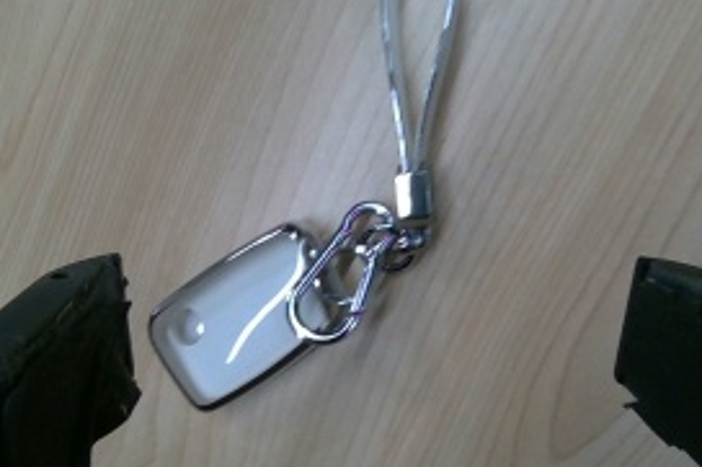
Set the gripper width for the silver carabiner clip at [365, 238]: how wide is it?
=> 0.8 inches.
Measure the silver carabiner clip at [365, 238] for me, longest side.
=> 1.8 inches.
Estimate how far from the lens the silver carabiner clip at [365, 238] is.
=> 6.6 inches.
